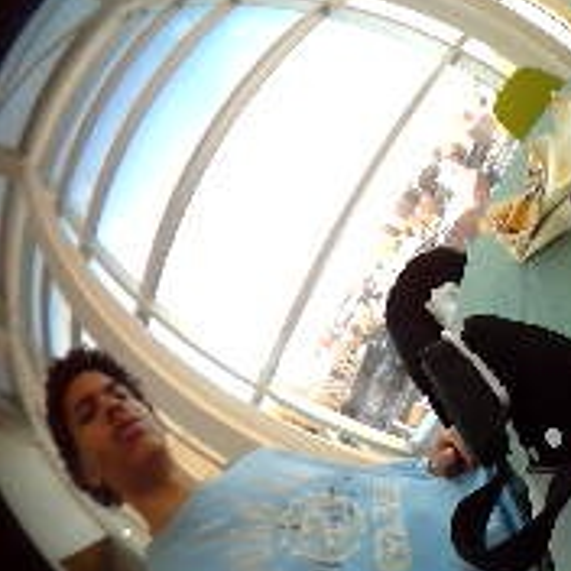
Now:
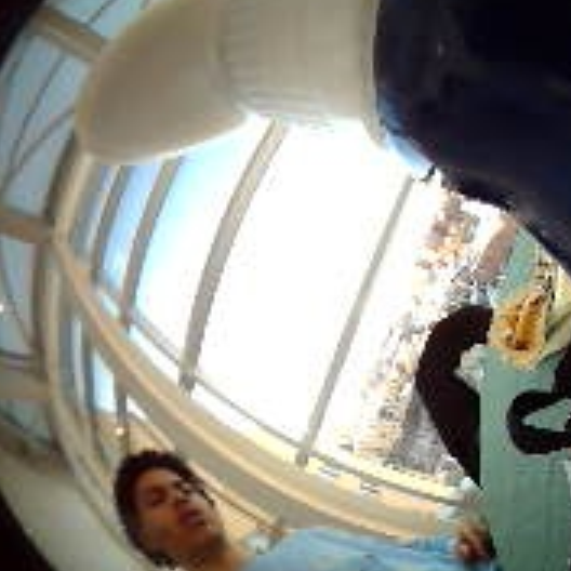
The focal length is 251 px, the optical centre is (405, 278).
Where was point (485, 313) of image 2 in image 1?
[457, 255]
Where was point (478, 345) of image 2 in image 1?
[449, 283]
